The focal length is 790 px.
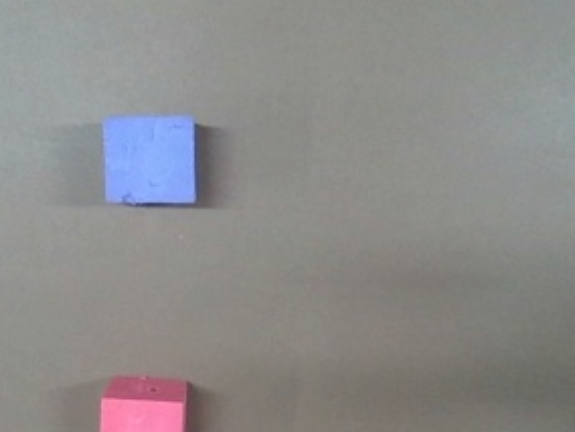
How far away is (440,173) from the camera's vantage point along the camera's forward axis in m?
0.621

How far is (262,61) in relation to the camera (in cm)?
60.4

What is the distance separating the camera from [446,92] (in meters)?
0.618

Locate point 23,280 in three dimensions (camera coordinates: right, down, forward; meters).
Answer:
(-0.204, 0.050, 0.596)

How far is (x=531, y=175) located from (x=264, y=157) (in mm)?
209

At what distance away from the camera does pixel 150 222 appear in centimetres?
60.3

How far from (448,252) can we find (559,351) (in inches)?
4.92

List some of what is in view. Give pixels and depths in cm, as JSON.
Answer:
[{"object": "pinkish-red cube", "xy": [142, 428], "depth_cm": 55.3}, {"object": "purple-blue cube", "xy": [150, 159], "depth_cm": 54.4}]

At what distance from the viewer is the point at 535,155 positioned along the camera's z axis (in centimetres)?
62.6

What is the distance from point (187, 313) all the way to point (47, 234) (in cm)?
12.3

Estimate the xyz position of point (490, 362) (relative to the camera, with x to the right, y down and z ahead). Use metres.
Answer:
(0.164, 0.119, 0.632)

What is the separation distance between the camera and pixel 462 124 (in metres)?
0.620

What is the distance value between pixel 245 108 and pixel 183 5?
87 mm

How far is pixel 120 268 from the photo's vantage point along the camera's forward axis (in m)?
0.602

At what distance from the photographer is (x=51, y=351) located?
60.1cm
